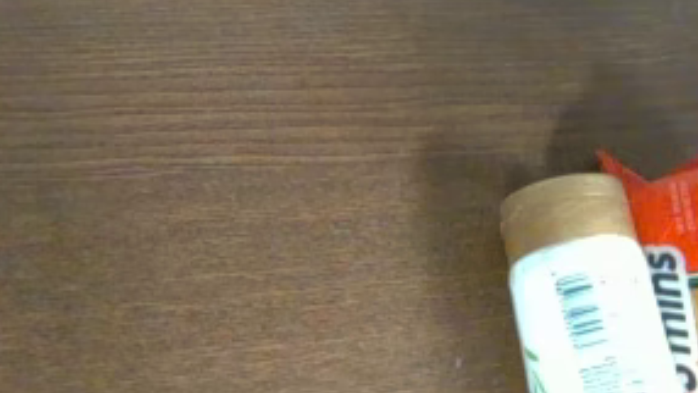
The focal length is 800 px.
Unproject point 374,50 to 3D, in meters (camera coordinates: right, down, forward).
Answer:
(0.011, -0.067, 0.364)

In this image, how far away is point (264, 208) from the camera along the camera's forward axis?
32.7 cm

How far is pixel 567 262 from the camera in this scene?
0.298 m

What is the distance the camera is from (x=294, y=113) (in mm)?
345

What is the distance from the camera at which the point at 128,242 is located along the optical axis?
0.311 metres

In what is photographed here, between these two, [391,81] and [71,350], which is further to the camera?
[391,81]

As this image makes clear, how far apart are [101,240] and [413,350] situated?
5.17 inches

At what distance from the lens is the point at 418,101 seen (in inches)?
14.11

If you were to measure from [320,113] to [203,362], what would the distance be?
0.118m

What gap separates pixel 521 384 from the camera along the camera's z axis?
319 millimetres

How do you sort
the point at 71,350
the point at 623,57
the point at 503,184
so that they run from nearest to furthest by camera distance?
the point at 71,350 < the point at 503,184 < the point at 623,57

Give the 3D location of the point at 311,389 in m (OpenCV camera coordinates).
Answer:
(-0.015, 0.074, 0.304)

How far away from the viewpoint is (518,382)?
1.048 ft

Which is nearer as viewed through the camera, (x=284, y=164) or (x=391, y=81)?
(x=284, y=164)

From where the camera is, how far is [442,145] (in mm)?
352

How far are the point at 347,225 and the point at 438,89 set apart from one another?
7.9cm

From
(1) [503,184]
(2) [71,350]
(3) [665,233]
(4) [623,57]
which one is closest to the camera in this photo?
(2) [71,350]

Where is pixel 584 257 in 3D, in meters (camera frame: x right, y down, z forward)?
(0.085, 0.022, 0.297)

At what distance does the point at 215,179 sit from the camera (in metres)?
0.327

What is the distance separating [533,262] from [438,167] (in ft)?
0.214

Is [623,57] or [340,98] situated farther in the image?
[623,57]

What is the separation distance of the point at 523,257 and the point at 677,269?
5.6 cm
